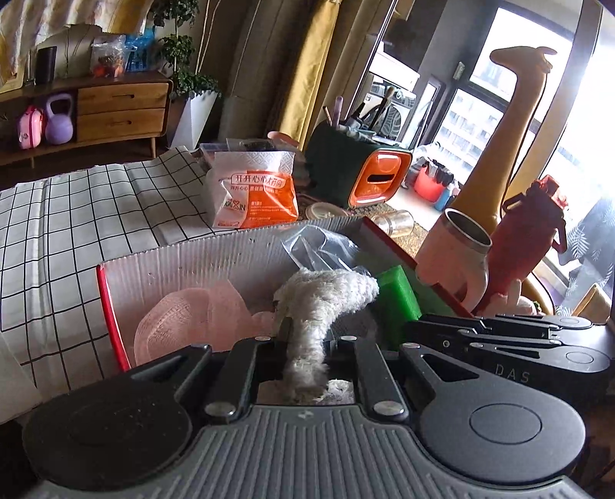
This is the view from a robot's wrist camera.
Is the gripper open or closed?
The gripper looks closed or nearly closed, with its jaws around a fluffy white item.

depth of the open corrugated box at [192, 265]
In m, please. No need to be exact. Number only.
0.22

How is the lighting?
Bright daylight from the windows, with darker shadows indoors.

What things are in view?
There is an open box with a pink mesh puff and a fluffy white item, a black gripper, a checked tablecloth, an orange and white packet, a pink mug, a red jug, a giraffe figure, a wooden cabinet, a purple kettlebell, a plant and curtains.

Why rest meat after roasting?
So it keeps more of its juices.

